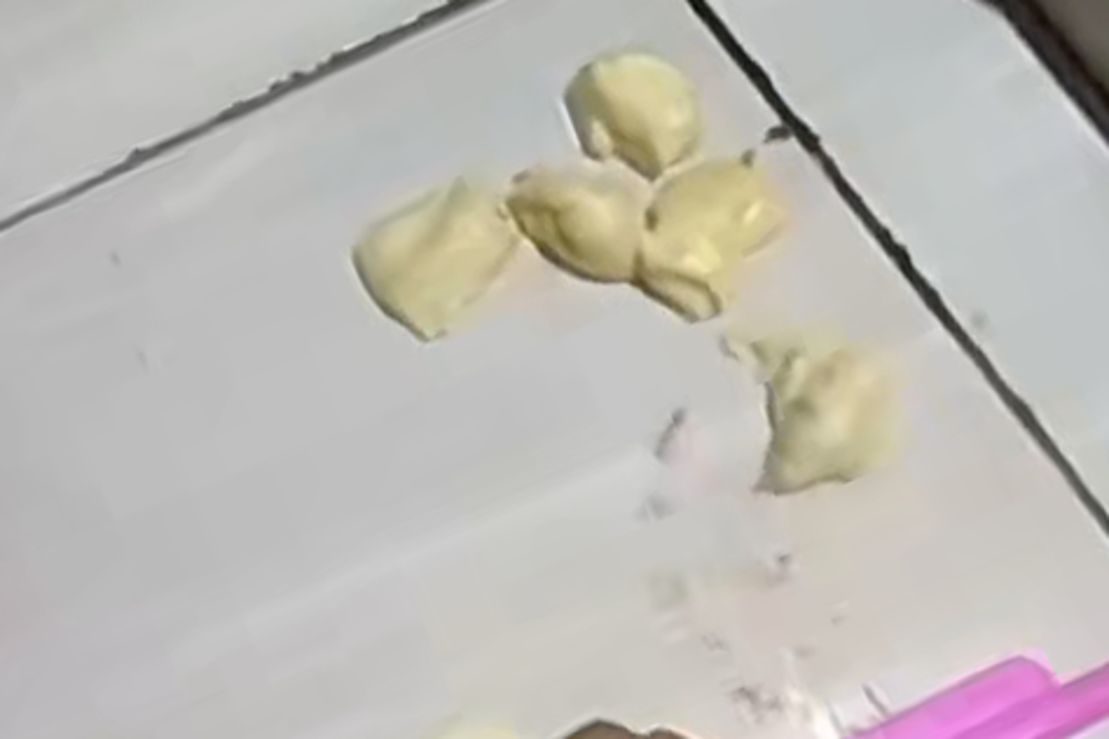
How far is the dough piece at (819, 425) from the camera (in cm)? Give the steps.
Endpoints: (727, 338), (879, 461)
Real size ~ 6.8 cm
Size in the image = sqrt((879 - 727)**2 + (461 - 338)**2) = 196 px
Focal length ~ 1580 px
Distance from the camera = focal length * real size / size in the image = 1580 * 6.8 / 196 = 54.8 cm
